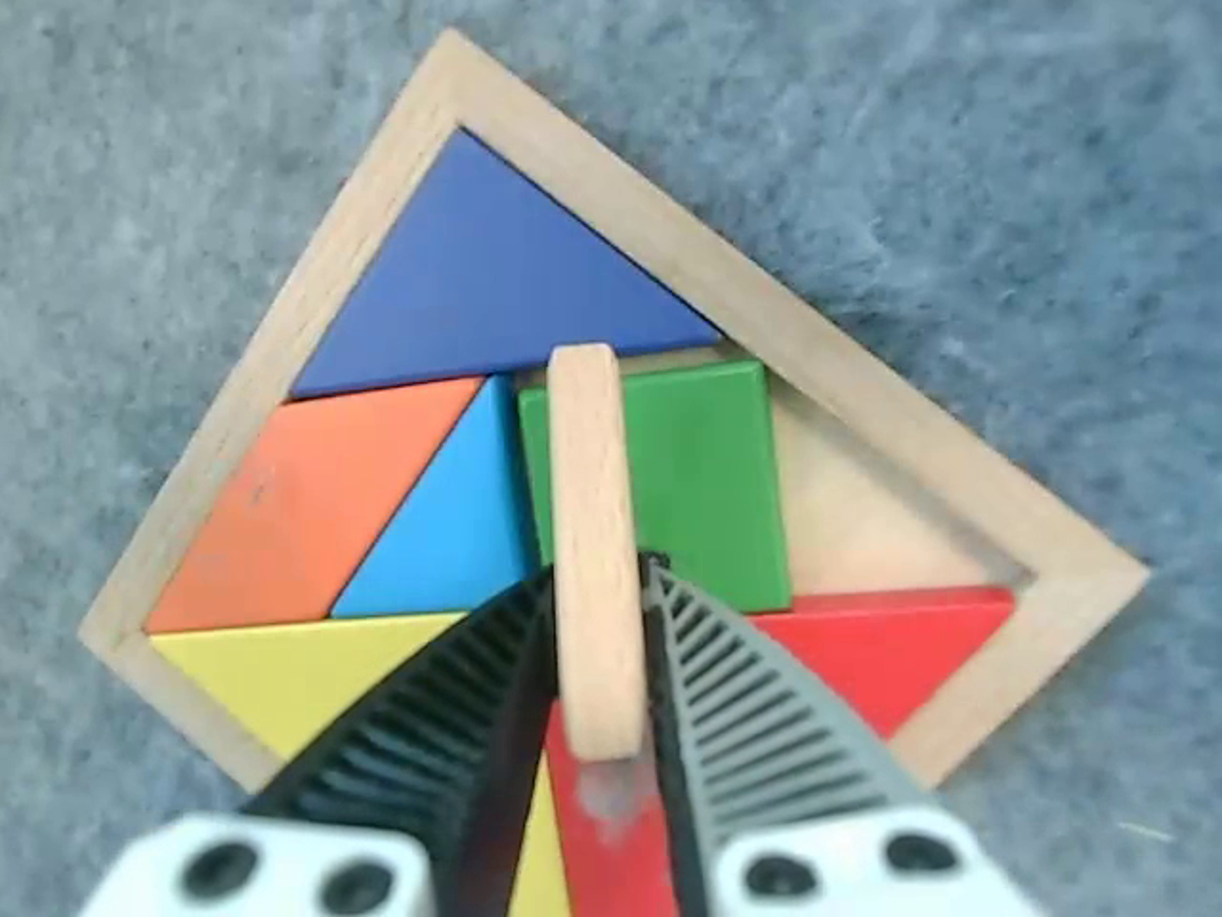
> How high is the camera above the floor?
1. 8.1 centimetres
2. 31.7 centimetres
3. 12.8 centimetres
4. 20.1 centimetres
3
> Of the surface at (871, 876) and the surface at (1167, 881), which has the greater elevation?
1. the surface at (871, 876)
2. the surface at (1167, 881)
1
